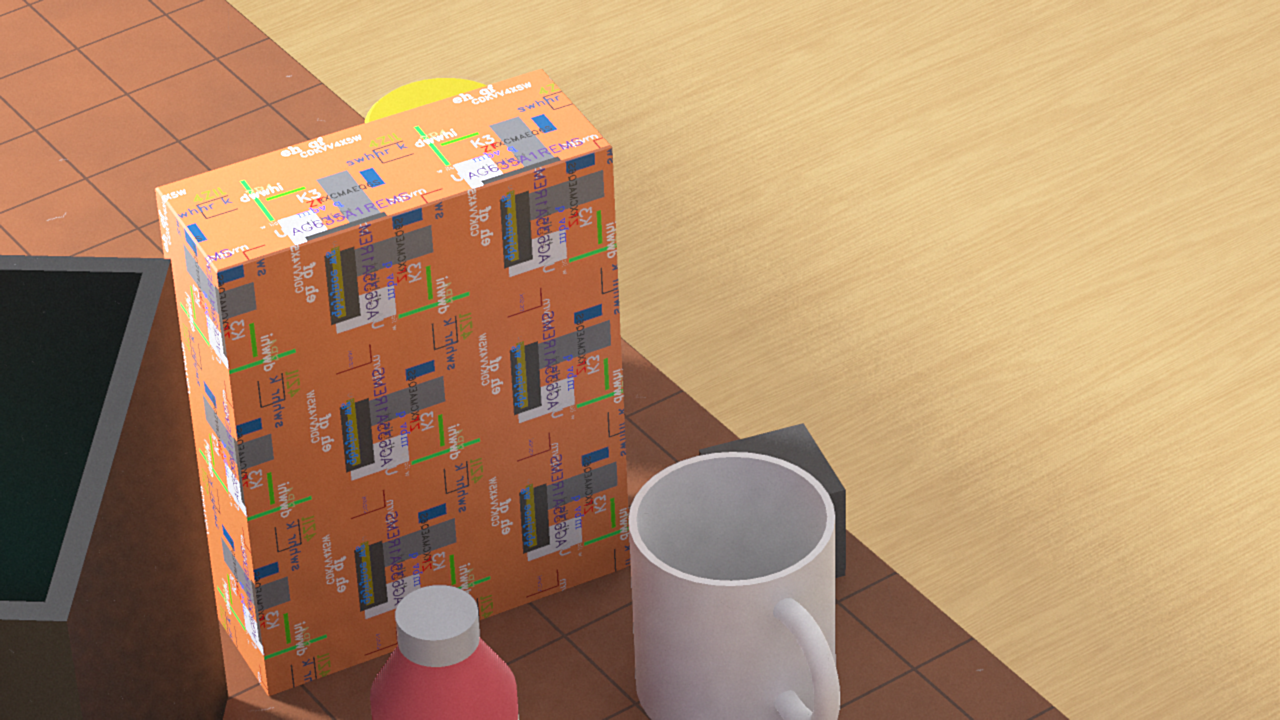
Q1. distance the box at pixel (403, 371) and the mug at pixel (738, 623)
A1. Best guess: 0.5 ft.

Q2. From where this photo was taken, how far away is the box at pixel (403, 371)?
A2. The box at pixel (403, 371) sits about 5.0 ft away.

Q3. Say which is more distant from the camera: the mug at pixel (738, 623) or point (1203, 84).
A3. It's point (1203, 84).

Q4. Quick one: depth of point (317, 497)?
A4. Roughly 5.0 ft from the viewpoint.

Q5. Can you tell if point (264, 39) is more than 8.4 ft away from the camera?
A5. no

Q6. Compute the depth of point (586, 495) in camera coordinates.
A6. Maybe 5.3 ft.

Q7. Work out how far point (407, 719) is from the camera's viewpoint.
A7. Around 4.7 ft.

